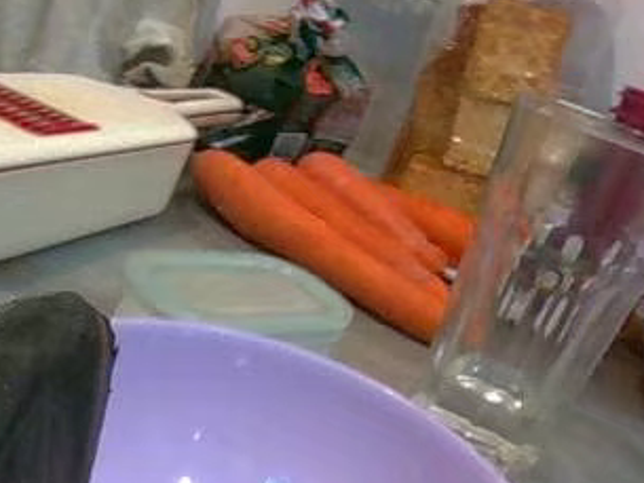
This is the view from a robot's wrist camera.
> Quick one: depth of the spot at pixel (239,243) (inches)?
20.9 inches or so.
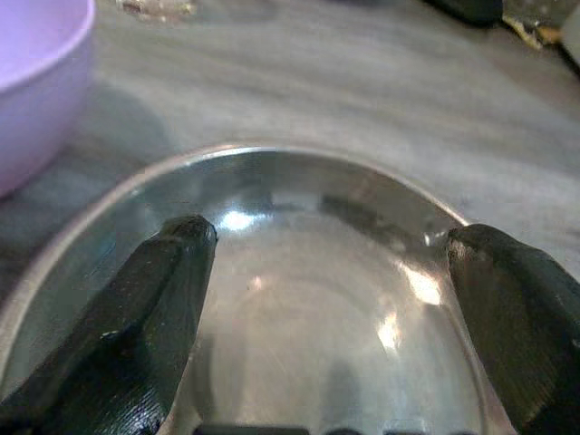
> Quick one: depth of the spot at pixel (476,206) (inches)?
8.1 inches or so.
